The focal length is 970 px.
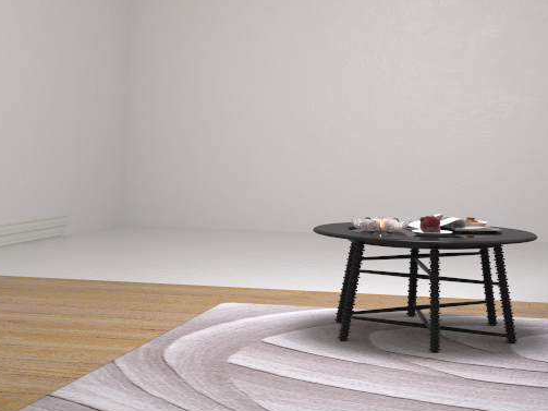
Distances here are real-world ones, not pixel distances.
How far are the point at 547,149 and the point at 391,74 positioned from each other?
1.58 metres

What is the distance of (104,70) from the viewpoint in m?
8.85

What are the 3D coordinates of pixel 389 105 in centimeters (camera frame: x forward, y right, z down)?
(883, 106, -92)

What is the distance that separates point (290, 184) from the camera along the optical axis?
909 centimetres

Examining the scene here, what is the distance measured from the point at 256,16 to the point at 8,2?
2627 millimetres

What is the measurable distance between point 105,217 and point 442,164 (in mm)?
3130

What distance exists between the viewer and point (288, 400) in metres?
2.99

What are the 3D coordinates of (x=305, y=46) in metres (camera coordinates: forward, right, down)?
(8.99, 0.29, -1.49)

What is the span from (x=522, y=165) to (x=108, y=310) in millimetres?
5027

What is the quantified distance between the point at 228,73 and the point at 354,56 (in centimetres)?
122

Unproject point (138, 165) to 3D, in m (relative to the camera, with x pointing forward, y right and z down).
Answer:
(9.44, -1.29, -0.39)

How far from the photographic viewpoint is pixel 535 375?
334 centimetres

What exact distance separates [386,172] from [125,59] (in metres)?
2.72

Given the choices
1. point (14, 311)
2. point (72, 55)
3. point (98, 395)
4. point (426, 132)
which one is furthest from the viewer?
point (426, 132)

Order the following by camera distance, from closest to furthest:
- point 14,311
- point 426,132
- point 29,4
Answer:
point 14,311, point 29,4, point 426,132

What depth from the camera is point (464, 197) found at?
871cm

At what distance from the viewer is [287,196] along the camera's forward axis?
9.11m

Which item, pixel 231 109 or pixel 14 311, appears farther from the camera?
pixel 231 109

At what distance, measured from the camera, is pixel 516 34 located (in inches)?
336

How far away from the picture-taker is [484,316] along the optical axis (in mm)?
4505

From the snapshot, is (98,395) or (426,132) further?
(426,132)

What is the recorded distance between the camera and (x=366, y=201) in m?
8.93

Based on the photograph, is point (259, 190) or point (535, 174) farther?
point (259, 190)
